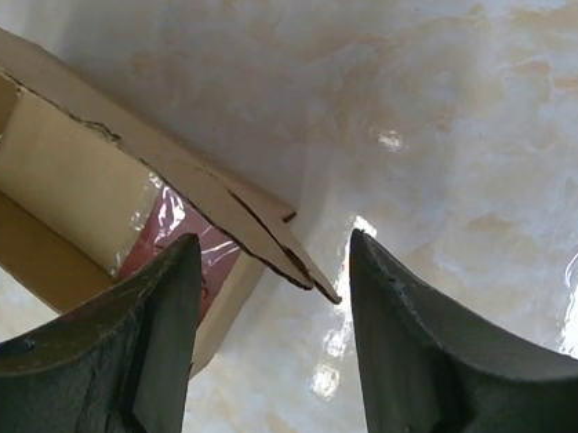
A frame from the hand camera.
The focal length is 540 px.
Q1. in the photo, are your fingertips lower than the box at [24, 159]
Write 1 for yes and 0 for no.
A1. 1.

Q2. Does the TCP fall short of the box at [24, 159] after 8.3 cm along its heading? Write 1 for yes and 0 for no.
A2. 1

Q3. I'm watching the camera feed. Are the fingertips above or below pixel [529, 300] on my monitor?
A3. The fingertips appear above pixel [529, 300] in the camera image.

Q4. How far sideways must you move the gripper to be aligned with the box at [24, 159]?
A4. It's 154 mm left.

